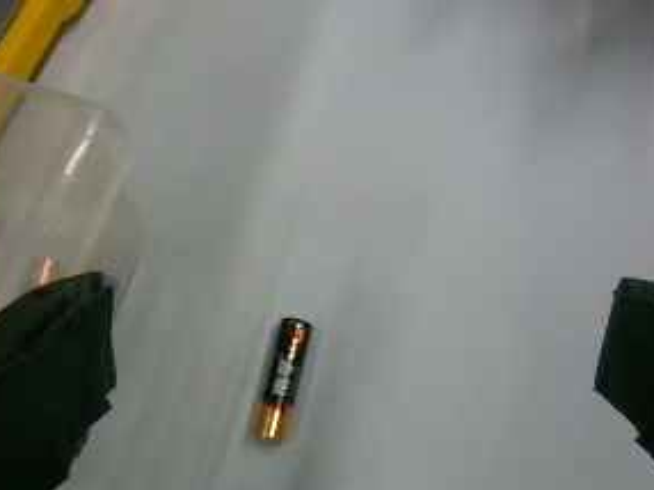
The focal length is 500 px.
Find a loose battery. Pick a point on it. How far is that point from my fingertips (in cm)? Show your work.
Where the fingertips would meet: pixel (350, 308), depth ≈ 11.4 cm
Loose battery: pixel (282, 378), depth ≈ 19.7 cm
Forward = object depth − fingertip depth = 19.7 − 11.4 = 8.3 cm
Right of the fingertips ≈ -2.0 cm
Down from the fingertips ≈ 3.3 cm
Total distance = √(forward² + right² + down²) = √(8.3² + (-2.0)² + 3.3²) = 9.2 cm
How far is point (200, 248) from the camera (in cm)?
22.9
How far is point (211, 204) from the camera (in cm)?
23.7
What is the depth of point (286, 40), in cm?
27.1
